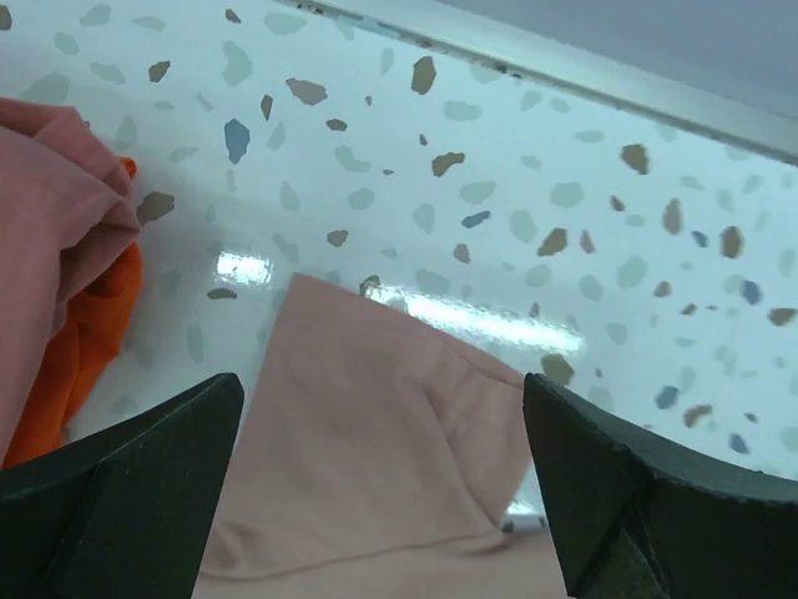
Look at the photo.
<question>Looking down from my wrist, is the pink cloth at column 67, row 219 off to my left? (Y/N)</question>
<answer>Y</answer>
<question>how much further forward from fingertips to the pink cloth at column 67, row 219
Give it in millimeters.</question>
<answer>Approx. 41 millimeters</answer>
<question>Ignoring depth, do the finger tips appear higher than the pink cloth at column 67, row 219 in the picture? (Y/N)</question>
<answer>N</answer>
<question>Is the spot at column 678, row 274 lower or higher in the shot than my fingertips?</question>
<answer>Higher</answer>
